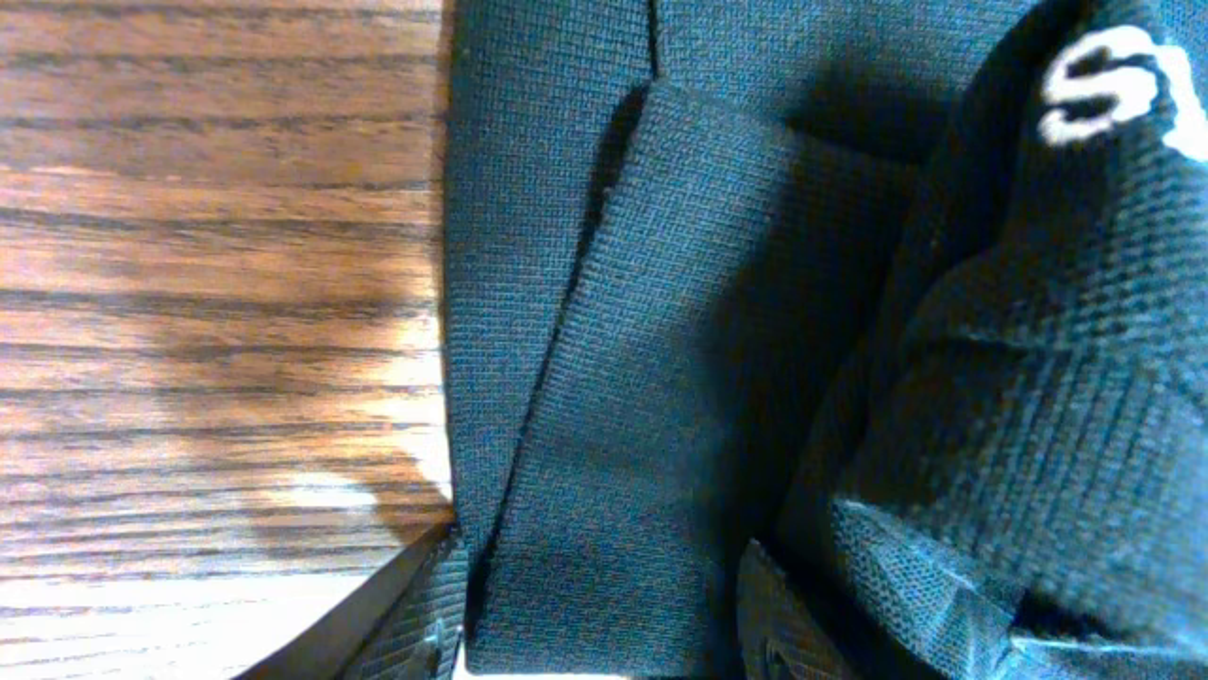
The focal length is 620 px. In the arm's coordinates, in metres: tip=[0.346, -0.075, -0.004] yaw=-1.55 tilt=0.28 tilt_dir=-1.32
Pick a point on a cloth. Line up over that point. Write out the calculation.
Cloth: pixel (823, 289)
Spot straight below the gripper: (601, 558)
Gap right in the picture ≈ 0.030 m
Gap up in the picture ≈ 0.042 m
Picture right, in the arm's axes = (cos(yaw), sin(yaw)) = (cos(-1.55), sin(-1.55)) = (0.021, -1.000)
Picture up, in the arm's axes = (-sin(yaw), cos(yaw)) = (1.000, 0.021)
Move = gap right * picture right + gap up * picture up = 0.030 * (0.021, -1.000) + 0.042 * (1.000, 0.021) = (0.043, -0.029) m
Target = tip + move = (0.346, -0.075) + (0.043, -0.029) = (0.389, -0.104) m
Length of the move = sqrt(0.043^2 + (-0.029)^2) = 0.052 m
Lined up to begin with (within 0.02 m)? 0.052 >= 0.02, so no
